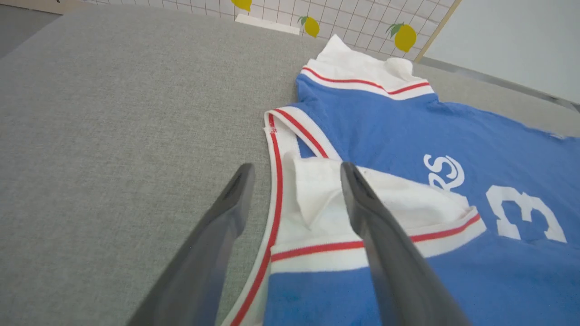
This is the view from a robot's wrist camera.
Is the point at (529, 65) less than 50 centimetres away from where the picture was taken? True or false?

False.

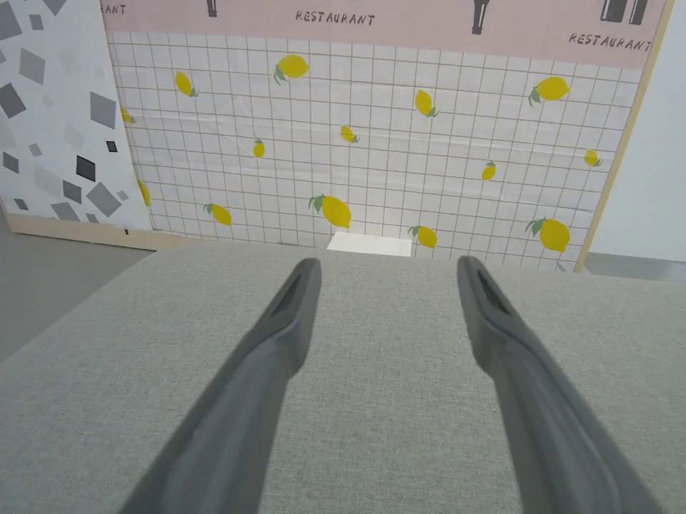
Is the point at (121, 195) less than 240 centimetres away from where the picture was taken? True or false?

True.

